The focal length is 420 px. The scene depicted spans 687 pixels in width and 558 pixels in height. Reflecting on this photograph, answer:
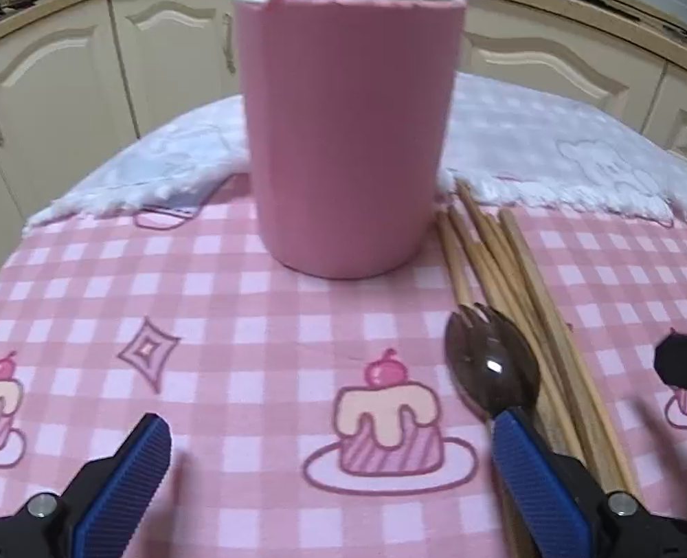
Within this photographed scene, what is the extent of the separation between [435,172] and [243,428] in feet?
0.391

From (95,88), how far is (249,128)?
1056mm

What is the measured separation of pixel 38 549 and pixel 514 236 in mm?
207

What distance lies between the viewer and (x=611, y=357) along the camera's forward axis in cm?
15.1

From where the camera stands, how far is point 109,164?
23.6 cm

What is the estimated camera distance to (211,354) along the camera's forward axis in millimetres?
147

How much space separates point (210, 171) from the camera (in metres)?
0.214

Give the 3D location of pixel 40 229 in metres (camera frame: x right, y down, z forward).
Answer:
(-0.172, -0.030, 0.194)

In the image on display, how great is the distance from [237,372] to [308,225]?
6.0 cm

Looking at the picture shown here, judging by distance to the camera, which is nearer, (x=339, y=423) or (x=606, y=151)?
(x=339, y=423)

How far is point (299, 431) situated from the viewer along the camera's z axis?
0.423ft

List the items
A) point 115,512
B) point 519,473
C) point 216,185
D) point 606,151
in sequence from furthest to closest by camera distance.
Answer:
point 606,151
point 216,185
point 519,473
point 115,512

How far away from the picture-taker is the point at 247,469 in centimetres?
11.9

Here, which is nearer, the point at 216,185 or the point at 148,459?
the point at 148,459

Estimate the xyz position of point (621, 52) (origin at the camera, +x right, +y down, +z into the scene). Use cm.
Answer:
(45.5, -37.5, 50.8)

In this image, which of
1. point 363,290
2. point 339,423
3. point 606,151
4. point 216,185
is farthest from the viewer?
point 606,151

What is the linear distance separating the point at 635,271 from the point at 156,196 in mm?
255

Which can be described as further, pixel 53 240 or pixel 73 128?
pixel 73 128

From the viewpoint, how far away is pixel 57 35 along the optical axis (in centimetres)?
70.0

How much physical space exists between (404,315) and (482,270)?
0.043 meters

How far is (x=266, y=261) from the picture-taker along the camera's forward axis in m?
0.181

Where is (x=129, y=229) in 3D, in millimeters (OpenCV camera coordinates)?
(-107, -26, 193)

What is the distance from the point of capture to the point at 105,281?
16.9 centimetres
